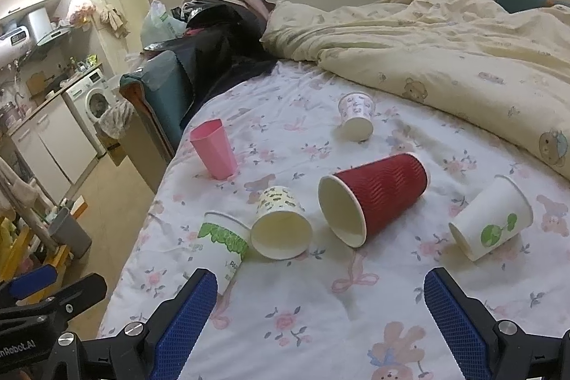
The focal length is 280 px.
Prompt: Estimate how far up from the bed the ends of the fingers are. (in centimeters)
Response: 15.3 centimetres

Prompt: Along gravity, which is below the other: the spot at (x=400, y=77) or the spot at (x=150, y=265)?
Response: The spot at (x=150, y=265)

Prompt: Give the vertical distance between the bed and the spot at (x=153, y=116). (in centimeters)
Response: 11.3 centimetres

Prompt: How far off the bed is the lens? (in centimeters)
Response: 26.6 centimetres

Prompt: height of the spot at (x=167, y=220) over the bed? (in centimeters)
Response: 2.1 centimetres

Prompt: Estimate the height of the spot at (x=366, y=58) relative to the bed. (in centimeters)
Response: 8.3 centimetres

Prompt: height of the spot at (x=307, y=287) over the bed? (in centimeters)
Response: 0.0 centimetres

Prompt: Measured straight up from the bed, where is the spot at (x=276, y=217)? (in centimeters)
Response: 6.1 centimetres

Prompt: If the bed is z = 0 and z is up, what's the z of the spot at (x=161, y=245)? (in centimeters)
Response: 1.8 centimetres

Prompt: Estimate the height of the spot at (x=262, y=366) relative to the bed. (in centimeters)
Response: 0.0 centimetres

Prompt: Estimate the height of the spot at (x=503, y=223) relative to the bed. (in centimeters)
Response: 5.2 centimetres

